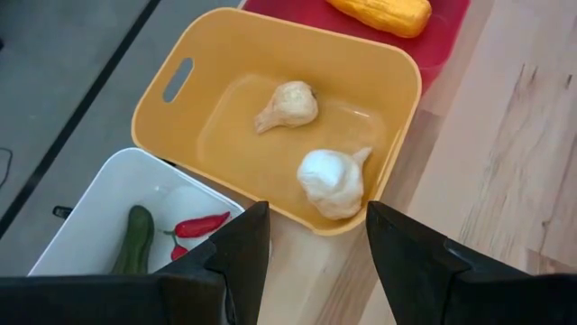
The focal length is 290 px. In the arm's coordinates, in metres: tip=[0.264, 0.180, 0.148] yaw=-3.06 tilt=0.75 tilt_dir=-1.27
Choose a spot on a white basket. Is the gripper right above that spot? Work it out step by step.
White basket: at (86, 229)
Where the gripper would land: (339, 254)
Gap right in the picture ~ -0.196 m
Gap up in the picture ~ 0.016 m
Picture right, in the arm's axes = (cos(yaw), sin(yaw)) = (cos(-3.06), sin(-3.06)) = (-0.997, -0.082)
Picture up, in the arm's axes = (-sin(yaw), cos(yaw)) = (0.082, -0.997)
Move = gap right * picture right + gap up * picture up = -0.196 * (-0.997, -0.082) + 0.016 * (0.082, -0.997) = (0.197, 0.000) m
New position = tip + move = (0.264, 0.180) + (0.197, 0.000) = (0.461, 0.180) m
Distance to move = sqrt(0.197**2 + 0.000**2) = 0.197 m
Lined up (within 0.02 m)? 0.197 >= 0.02, so no
